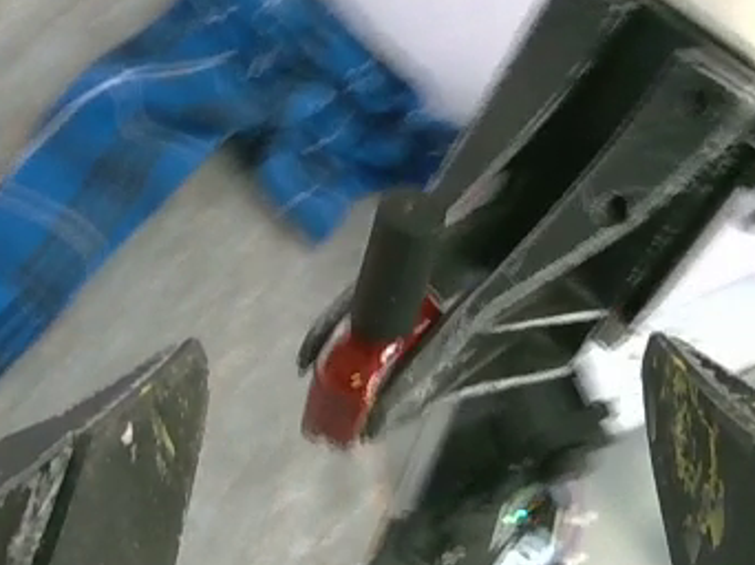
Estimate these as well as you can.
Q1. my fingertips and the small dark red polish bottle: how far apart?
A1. 4.4 centimeters

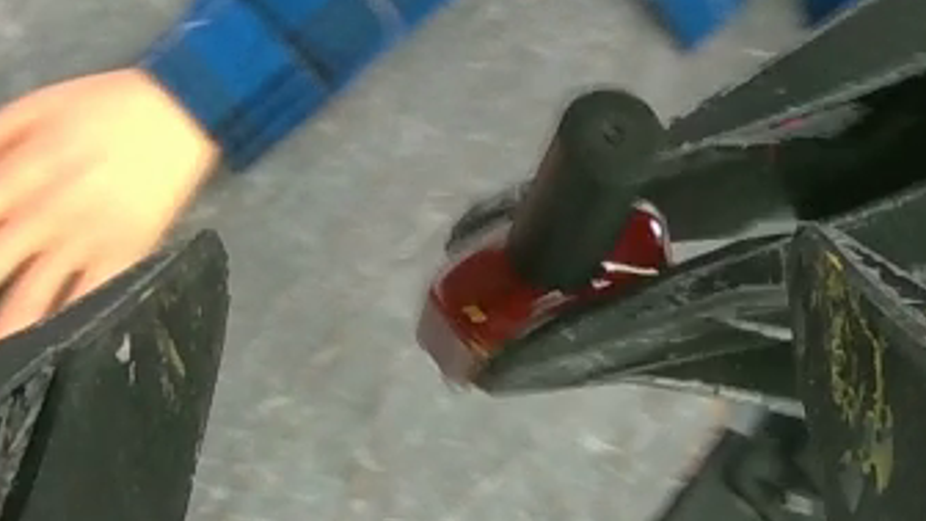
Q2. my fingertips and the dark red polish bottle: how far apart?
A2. 1.1 centimeters

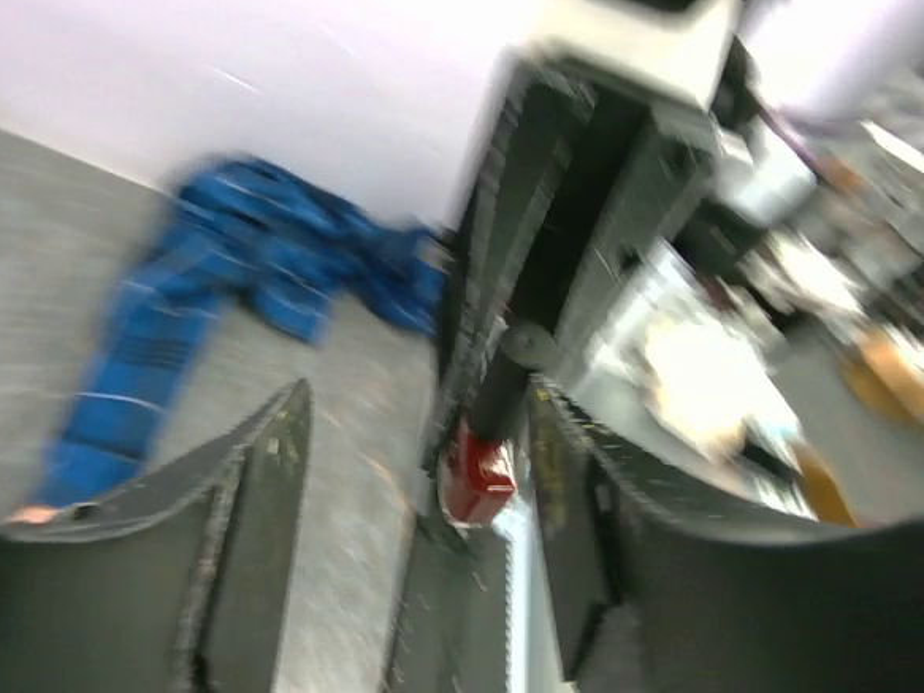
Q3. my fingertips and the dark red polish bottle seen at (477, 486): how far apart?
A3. 4.3 centimeters

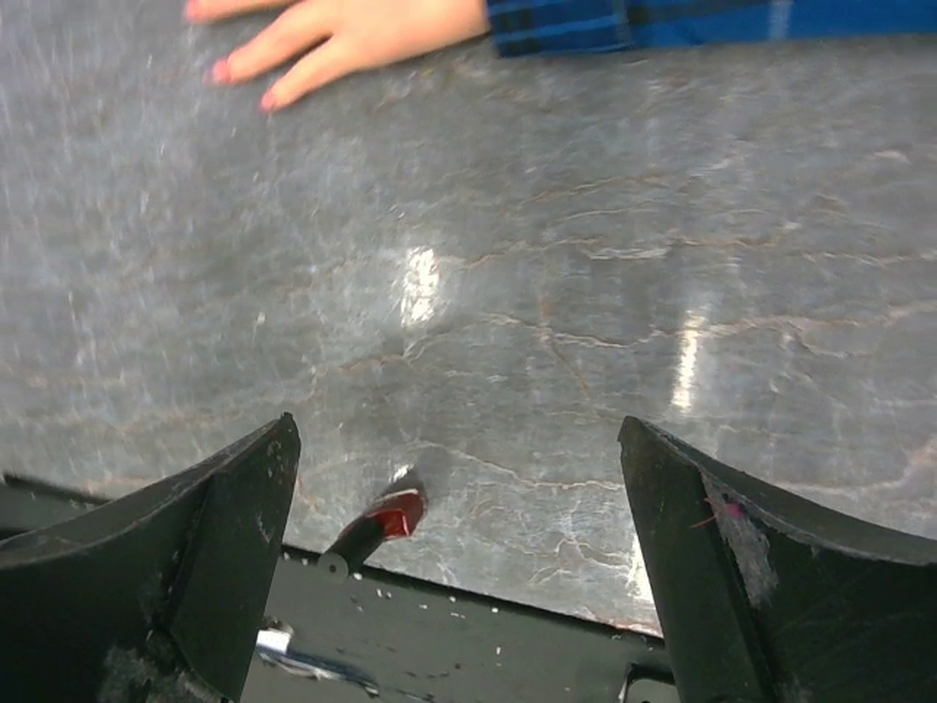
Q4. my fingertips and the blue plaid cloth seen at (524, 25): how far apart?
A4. 16.3 centimeters

